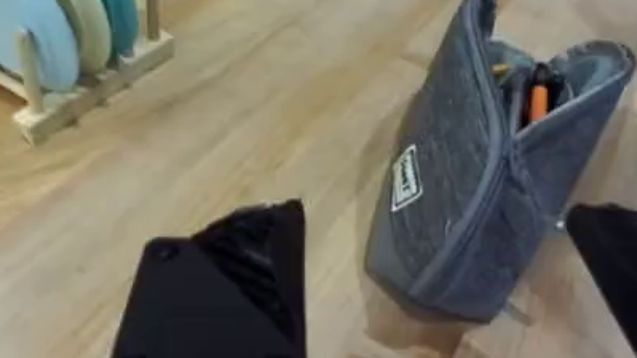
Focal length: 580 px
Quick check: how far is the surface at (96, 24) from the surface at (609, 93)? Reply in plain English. Taking depth into account, the surface at (96, 24) and the surface at (609, 93) are 11.3 inches apart.
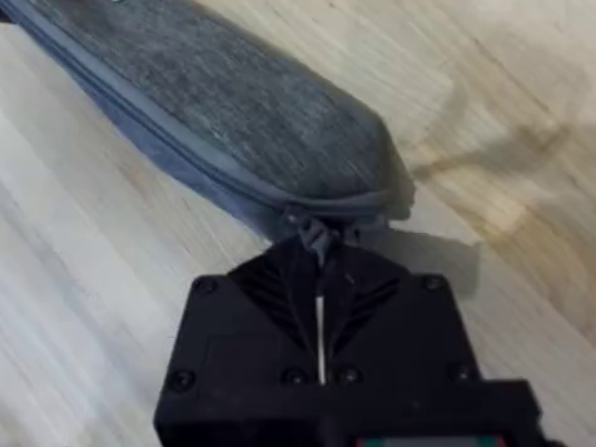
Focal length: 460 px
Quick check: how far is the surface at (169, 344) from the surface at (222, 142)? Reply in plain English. Taking depth into account, the surface at (169, 344) and the surface at (222, 142) are 6.8 inches apart.
